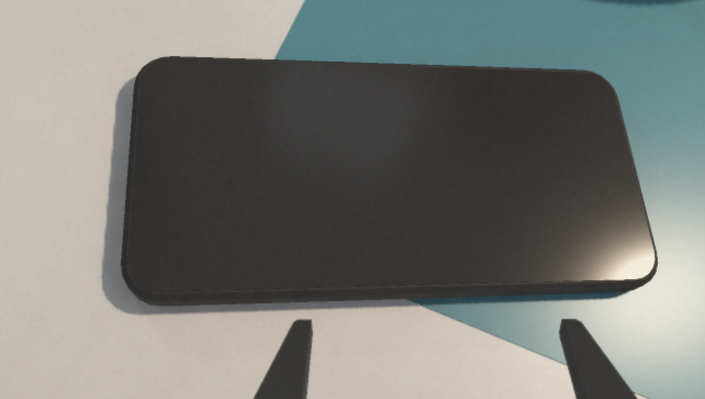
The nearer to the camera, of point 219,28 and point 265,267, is point 265,267.
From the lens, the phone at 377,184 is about 18.1cm away.
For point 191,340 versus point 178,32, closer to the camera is point 191,340.
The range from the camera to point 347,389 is 16.9cm.
